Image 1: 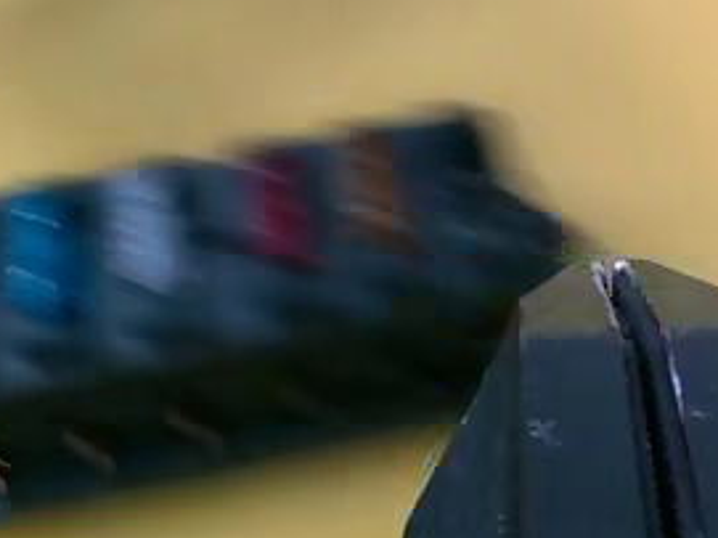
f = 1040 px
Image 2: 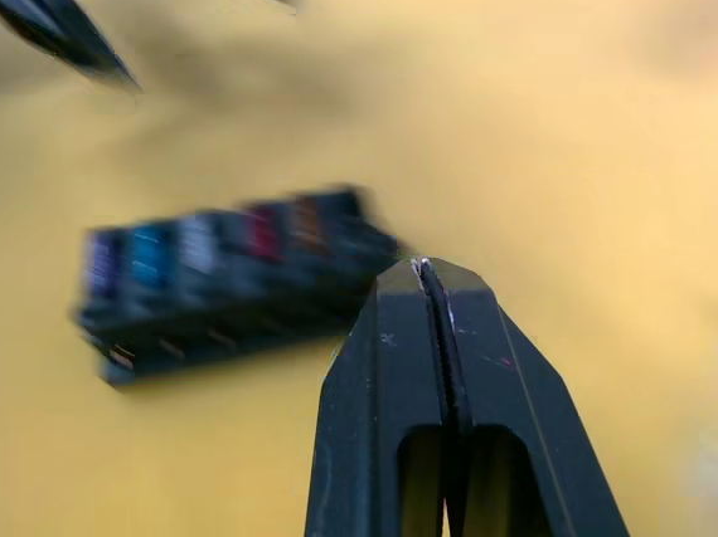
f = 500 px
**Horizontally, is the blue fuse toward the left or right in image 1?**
left

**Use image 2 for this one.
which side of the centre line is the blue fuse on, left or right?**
left

